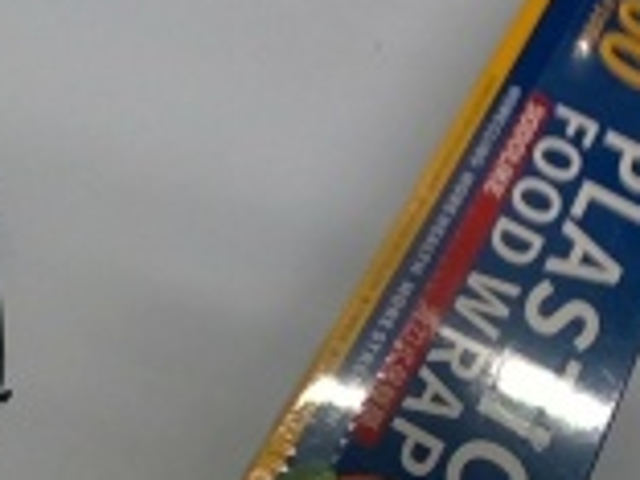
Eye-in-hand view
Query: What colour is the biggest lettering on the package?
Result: White or silvery white
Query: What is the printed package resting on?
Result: The package is resting on a plain, light grey surface.
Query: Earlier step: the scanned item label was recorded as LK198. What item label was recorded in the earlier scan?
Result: The recorded item label was LK198.
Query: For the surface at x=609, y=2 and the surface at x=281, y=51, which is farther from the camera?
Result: I'd go with the surface at x=281, y=51.
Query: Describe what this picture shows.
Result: A shiny blue and yellow box of plastic food wrap lies at an angle on a plain grey surface, with a bit of something black at the left edge.
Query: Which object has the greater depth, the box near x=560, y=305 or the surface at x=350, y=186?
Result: I'd go with the surface at x=350, y=186.
